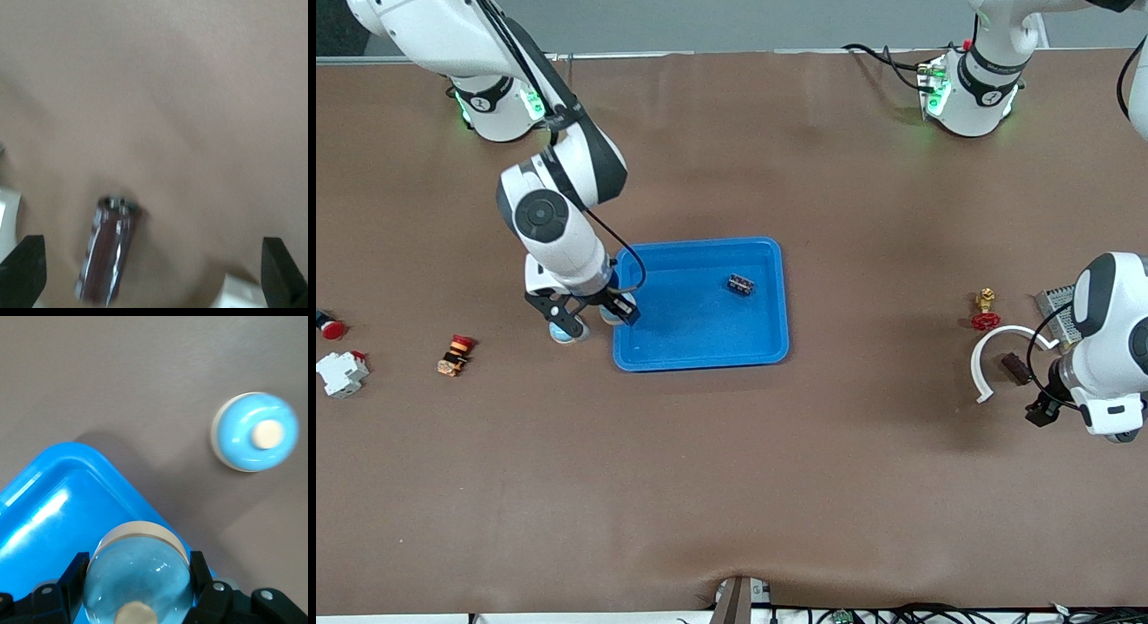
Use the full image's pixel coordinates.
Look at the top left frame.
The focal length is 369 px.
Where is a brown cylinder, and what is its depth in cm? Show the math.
Position in the image: (108, 250)
Endpoints: (91, 303), (122, 198)
Size in pixels = √((122 − 91)² + (303 − 198)²) = 109 px
Physical size ≈ 6.7 cm
Distance from the camera = focal length × physical size / size in pixels = 369 × 6.7 / 109 = 22.7 cm
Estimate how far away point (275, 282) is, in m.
0.13
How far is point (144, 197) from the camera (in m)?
0.24
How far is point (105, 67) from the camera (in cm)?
24.0
